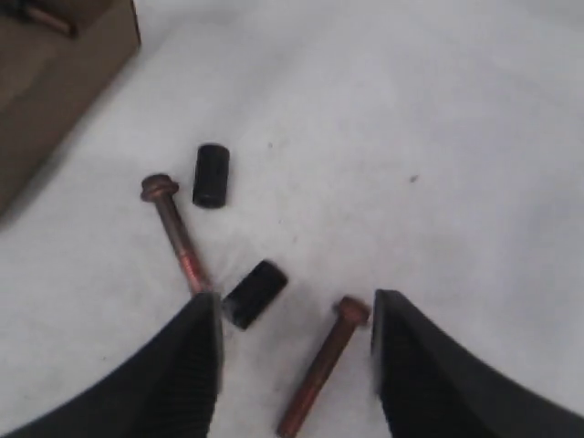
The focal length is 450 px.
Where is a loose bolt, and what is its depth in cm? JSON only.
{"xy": [319, 374], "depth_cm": 19.6}
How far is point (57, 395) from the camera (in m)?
0.193
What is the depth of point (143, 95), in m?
0.253
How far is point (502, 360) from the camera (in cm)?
21.6
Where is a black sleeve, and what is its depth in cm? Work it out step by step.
Position in the image: (256, 292)
Edge pixels: (228, 320), (279, 269)
Apparent span = √((279 - 228)² + (320 - 269)²) = 72 px
True span ≈ 3.2 cm
Depth = focal length · true span / apparent span = 450 · 3.2 / 72 = 20.0 cm
